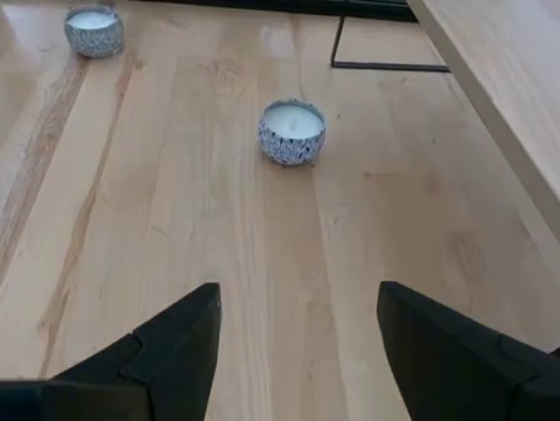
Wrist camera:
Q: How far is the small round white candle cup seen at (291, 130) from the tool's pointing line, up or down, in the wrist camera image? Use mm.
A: up: 11 mm
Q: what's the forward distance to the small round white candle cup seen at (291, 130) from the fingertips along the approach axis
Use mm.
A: approximately 269 mm
